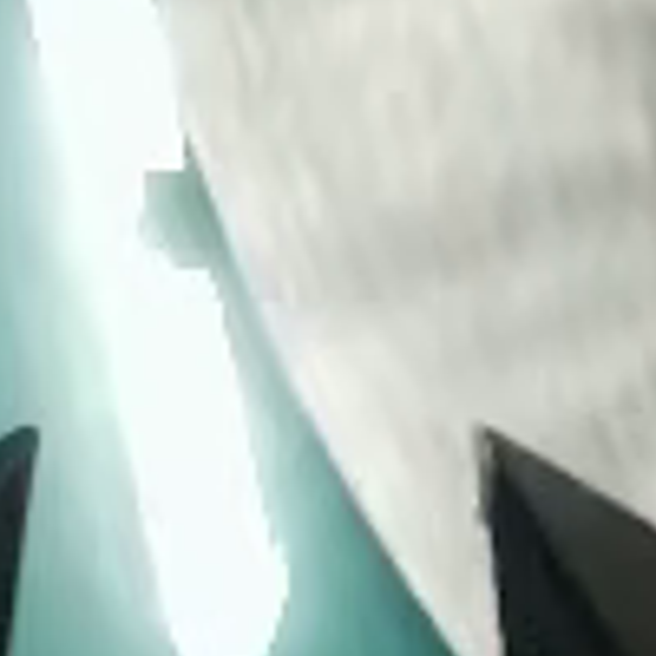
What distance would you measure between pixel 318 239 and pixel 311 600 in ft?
0.26

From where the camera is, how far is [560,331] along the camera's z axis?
322 millimetres

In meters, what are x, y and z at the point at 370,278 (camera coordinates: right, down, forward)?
(0.009, -0.010, 0.324)

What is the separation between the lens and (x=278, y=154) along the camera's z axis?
0.32m

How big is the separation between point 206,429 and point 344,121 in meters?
0.07

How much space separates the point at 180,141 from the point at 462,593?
11.1 cm

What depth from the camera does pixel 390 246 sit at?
322mm

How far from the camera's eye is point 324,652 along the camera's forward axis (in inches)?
13.47

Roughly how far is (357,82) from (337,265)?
0.04 metres

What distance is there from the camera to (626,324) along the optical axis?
0.32 metres

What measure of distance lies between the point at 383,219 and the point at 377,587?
0.08m

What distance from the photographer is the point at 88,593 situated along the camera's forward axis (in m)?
0.34

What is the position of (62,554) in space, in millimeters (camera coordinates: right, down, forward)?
(-57, 48, 339)

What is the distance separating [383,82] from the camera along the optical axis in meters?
0.32

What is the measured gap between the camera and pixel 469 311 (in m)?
0.32

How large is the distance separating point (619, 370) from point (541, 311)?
2.0cm

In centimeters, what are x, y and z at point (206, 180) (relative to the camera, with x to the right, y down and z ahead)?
(-2.5, -3.0, 32.3)

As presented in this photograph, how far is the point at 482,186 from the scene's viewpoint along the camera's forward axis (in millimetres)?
319
